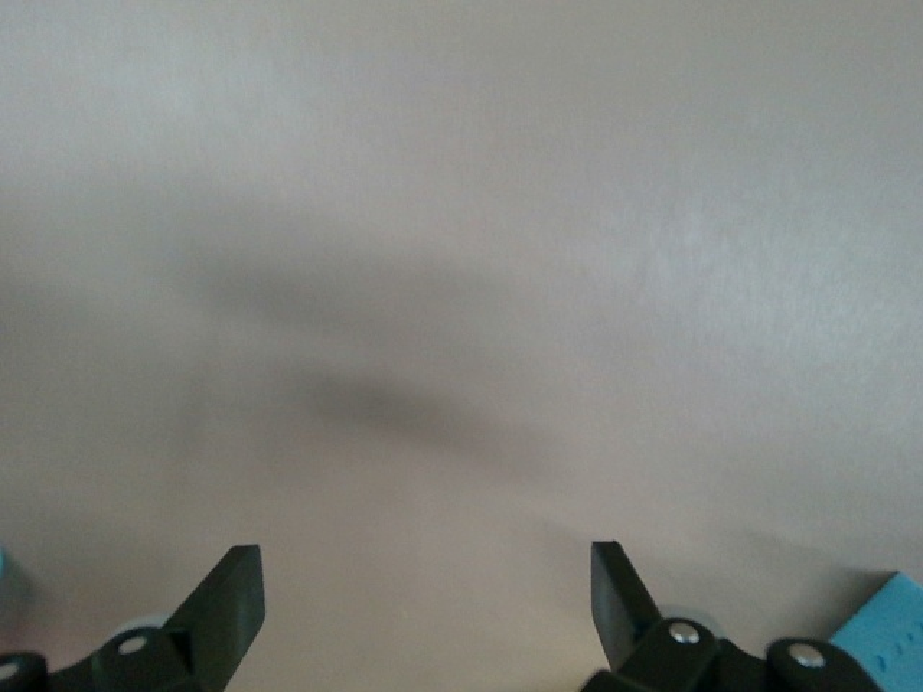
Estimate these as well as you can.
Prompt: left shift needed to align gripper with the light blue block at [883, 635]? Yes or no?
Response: no

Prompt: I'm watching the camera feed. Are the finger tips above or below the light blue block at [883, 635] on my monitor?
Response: above

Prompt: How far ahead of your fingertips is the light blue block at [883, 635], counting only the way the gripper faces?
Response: ~3.1 inches

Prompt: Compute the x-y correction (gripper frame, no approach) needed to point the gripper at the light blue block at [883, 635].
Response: right: 8.0 inches, down: 3.2 inches

